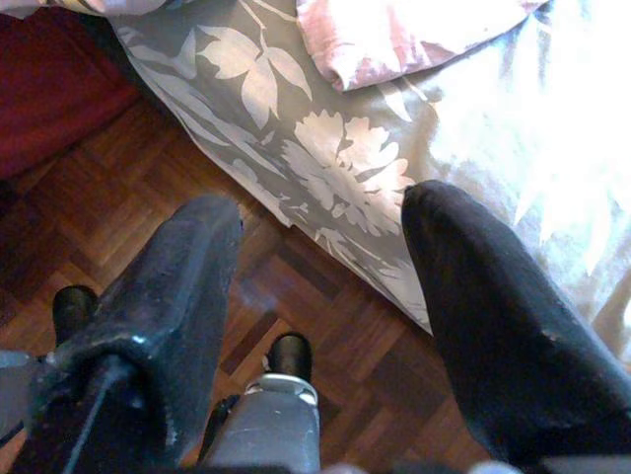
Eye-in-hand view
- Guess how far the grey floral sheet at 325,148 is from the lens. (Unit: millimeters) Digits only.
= 290
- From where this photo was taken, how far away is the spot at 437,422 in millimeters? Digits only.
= 663
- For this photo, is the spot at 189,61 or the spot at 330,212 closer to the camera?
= spot at 189,61
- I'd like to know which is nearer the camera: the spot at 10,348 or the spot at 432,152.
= spot at 432,152
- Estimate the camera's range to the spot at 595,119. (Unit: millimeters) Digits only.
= 268
